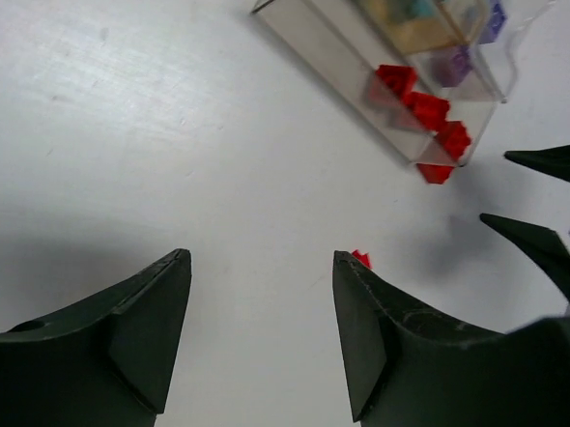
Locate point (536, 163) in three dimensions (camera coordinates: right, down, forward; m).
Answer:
(0.230, -0.046, 0.351)

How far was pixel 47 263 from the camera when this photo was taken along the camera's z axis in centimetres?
24.4

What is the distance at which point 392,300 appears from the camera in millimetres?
93

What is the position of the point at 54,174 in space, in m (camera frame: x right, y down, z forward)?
(-0.148, -0.025, 0.238)

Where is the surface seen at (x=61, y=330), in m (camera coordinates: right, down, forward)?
(-0.042, 0.022, 0.069)

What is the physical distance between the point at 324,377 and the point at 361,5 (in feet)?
1.175

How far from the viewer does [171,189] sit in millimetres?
279

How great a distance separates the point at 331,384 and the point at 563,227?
465 millimetres

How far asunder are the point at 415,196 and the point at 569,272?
15.2 cm

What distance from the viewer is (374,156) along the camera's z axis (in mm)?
376

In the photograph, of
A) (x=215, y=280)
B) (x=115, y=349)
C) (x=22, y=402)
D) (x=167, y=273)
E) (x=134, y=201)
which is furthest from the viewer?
(x=215, y=280)

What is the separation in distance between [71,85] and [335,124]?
8.34 inches

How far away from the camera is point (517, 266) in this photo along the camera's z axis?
21.66 inches

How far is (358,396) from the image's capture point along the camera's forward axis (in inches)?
4.09

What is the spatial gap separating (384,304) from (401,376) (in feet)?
0.071

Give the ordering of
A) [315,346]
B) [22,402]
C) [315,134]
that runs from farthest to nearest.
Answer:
[315,346], [315,134], [22,402]

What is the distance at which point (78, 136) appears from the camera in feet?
0.793

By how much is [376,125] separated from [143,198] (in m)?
0.227

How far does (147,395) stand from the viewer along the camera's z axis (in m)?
0.099

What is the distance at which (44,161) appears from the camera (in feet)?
0.768

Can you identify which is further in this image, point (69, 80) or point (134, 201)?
point (134, 201)

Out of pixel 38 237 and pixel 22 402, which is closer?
pixel 22 402

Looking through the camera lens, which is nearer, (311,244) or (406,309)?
(406,309)
